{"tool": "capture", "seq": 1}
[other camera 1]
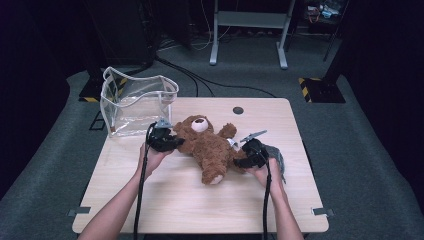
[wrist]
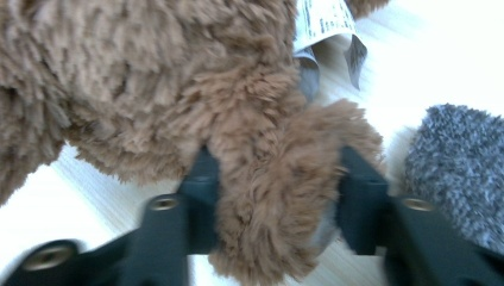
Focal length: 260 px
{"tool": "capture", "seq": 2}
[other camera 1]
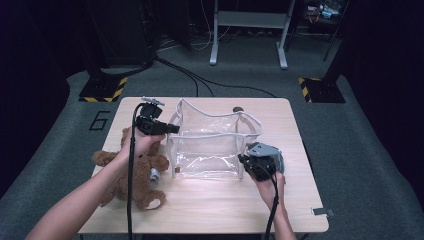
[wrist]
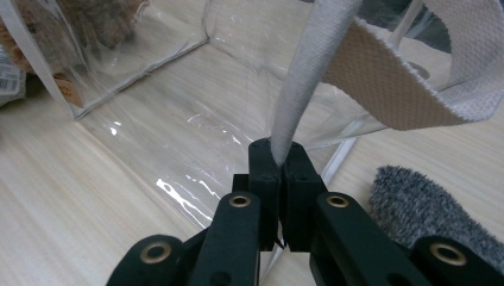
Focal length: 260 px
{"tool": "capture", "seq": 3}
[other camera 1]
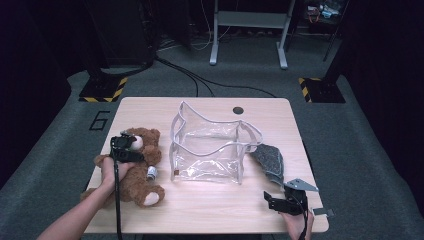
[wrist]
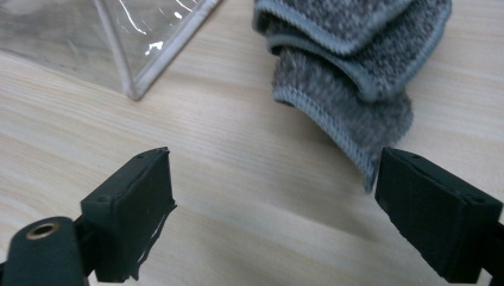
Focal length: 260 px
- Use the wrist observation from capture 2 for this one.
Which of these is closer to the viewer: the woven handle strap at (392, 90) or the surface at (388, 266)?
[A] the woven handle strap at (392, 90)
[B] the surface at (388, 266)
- [B]
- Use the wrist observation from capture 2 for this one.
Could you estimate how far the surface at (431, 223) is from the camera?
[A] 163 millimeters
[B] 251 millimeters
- [A]
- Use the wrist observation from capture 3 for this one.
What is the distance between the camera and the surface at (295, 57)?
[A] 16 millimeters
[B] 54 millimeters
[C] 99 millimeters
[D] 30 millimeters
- [C]
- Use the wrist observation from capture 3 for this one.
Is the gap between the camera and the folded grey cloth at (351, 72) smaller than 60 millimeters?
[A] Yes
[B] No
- [B]
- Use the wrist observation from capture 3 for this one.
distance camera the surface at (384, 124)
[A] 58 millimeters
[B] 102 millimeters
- [B]
